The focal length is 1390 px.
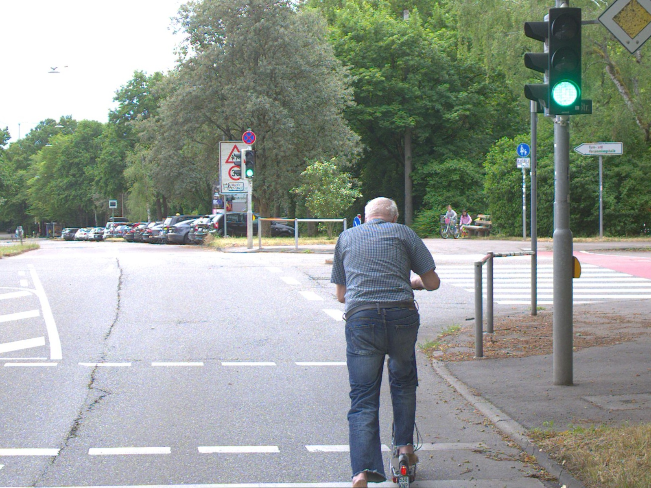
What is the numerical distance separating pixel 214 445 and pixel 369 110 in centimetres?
5150

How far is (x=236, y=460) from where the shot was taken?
8649mm

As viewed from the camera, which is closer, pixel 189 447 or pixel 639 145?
pixel 189 447

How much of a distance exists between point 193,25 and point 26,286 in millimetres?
30779

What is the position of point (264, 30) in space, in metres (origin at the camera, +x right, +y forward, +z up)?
(-2.22, 50.66, 7.73)

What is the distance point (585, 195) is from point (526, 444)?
34701mm

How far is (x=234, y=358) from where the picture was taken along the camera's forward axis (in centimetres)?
1421

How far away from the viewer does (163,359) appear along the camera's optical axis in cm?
1411

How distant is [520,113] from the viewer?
206ft

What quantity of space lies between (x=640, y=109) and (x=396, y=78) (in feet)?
59.0

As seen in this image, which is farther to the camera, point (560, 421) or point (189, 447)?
point (560, 421)

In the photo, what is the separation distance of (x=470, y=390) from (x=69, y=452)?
4.16 m

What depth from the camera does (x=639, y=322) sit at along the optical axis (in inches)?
711

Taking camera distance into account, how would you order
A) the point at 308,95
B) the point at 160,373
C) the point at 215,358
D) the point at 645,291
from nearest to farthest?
the point at 160,373 → the point at 215,358 → the point at 645,291 → the point at 308,95

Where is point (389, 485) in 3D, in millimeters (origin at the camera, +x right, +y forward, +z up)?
(319, 6958, -1195)

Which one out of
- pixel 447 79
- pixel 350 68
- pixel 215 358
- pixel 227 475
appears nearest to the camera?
pixel 227 475

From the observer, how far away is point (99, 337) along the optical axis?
52.9ft

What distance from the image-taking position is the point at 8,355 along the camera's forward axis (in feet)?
47.1

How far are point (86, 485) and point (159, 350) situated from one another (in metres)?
6.96

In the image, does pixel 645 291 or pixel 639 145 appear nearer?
pixel 645 291

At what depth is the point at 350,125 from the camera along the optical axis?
52.4 metres

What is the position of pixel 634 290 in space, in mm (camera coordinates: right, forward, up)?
(5307, 24038, -798)

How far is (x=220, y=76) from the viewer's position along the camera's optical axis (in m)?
55.1
